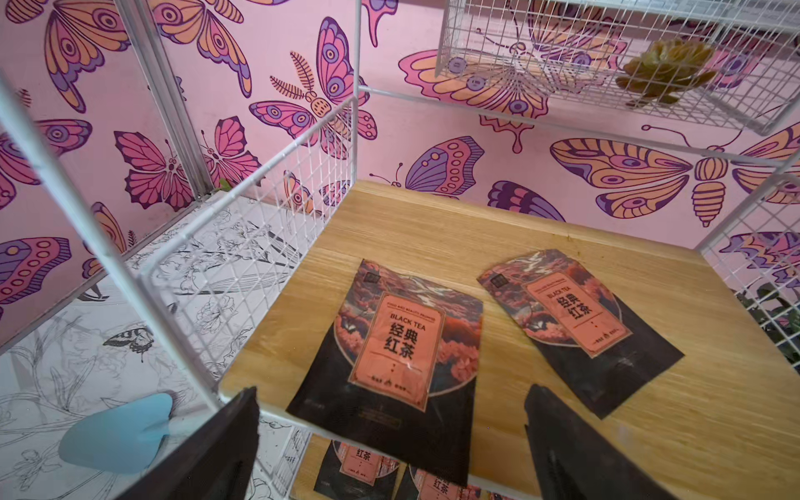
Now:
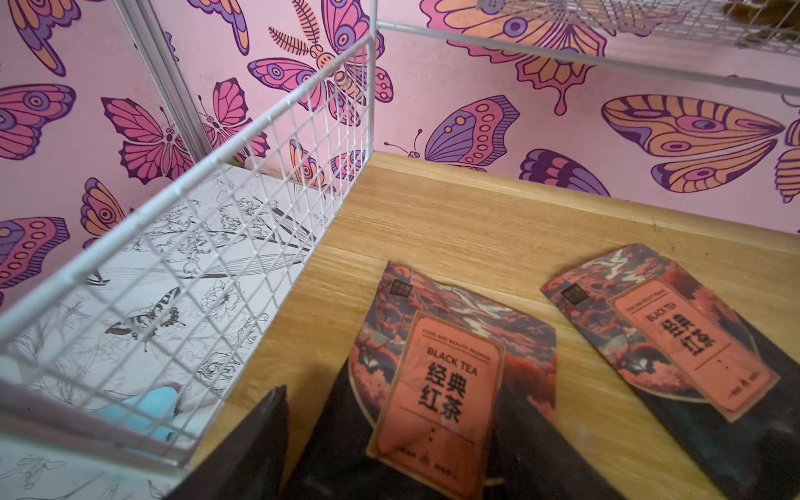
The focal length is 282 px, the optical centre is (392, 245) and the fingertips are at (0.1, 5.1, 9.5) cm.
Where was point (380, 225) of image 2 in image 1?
[359, 233]
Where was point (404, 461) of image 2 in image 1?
[374, 384]
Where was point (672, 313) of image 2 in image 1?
[566, 293]
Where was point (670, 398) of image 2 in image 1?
[555, 345]
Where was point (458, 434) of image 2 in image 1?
[411, 366]
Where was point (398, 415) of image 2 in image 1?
[370, 357]
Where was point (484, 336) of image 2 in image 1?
[431, 305]
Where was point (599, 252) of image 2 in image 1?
[523, 254]
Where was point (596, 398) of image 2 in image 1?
[507, 347]
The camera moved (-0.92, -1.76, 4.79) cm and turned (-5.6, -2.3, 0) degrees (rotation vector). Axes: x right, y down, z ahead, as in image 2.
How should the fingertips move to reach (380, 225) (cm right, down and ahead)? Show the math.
Same point in image 1: (359, 233)
Lens distortion: small
Corrected for the turn = (359, 233) rotated by (5.6, 2.3, 0) degrees = (370, 205)
Disparity in y = 205 - 225 = -20 px
Pixels from centre = 205 - 245 = -40 px
Depth = (focal length * move down - pixels from centre * move ahead) / disparity = (282 * (-1.76) - (-40) * 4.79) / (-20) = (-496.32 - (-191.6)) / (-20) = -304.72 / (-20) = 15.2 cm
Right of the camera = (x - centre x) * depth / focal length = (380 - 392) * 15.2 / 282 = -0.6 cm
Down from the camera = (y - centre y) * depth / focal length = (225 - 245) * 15.2 / 282 = -1.1 cm
Offset = (right, down, depth) - fingertips = (-0.6, -1.1, 15.2) - (0.1, 5.1, 9.5) = (-0.7, -6.2, 5.7) cm
Between the fingers? no
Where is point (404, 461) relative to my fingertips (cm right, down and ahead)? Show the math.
Same point in image 1: (374, 384)
Lens distortion: small
Corrected for the turn = (374, 384) rotated by (5.6, 2.3, 0) degrees = (386, 351)
Disparity in y = 351 - 461 = -110 px
Pixels from centre = 351 - 245 = 106 px
Depth = (focal length * move down - pixels from centre * move ahead) / disparity = (282 * (-1.76) - 106 * 4.79) / (-110) = (-496.32 - 507.74) / (-110) = -1004.06 / (-110) = 9.1 cm
Right of the camera ≈ 0.4 cm
Down from the camera ≈ 6.5 cm
Offset = (right, down, depth) - fingertips = (0.4, 6.5, 9.1) - (0.1, 5.1, 9.5) = (0.3, 1.4, -0.4) cm
Between the fingers? maybe
